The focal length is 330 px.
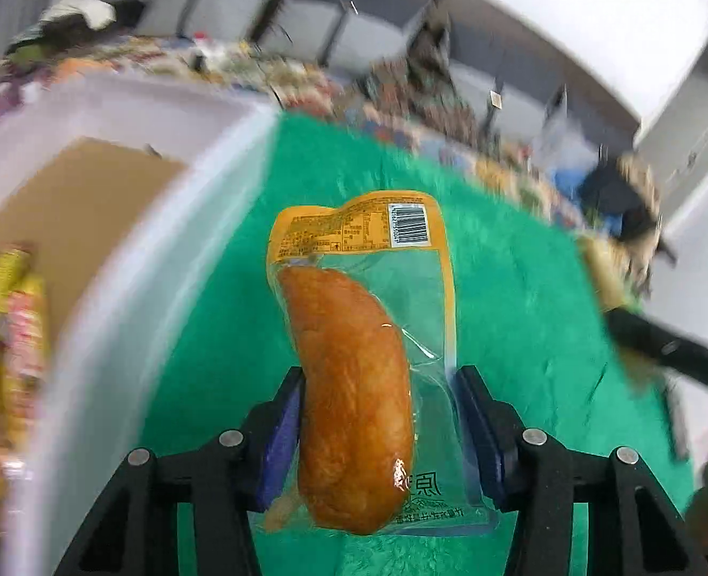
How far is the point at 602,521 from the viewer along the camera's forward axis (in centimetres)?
4.8

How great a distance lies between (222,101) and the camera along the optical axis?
0.969 ft

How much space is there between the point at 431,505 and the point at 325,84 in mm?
1110

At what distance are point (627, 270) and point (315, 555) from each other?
5.007 feet

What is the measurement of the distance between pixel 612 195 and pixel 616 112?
1.844 ft

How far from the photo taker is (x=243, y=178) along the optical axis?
28.1 centimetres

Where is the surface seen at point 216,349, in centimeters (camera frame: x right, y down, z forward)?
(-11.1, 4.8, 24.5)

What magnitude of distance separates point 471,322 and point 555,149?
127.2 centimetres

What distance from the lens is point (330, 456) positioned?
9.1 centimetres

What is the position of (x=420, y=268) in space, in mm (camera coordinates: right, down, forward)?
(30, -9, 148)

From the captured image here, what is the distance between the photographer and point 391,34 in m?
0.98

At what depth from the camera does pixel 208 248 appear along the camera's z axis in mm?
254

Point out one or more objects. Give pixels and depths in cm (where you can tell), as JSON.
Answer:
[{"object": "vacuum-sealed pouch", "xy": [360, 349], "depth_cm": 10.9}, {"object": "white box", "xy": [125, 253]}, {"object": "green cloth", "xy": [511, 296], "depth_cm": 42.2}]

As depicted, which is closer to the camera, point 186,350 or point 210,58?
point 186,350

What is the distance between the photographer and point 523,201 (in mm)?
892

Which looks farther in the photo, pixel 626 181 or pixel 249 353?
pixel 626 181

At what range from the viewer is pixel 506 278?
44.6 cm

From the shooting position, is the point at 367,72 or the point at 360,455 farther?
the point at 367,72
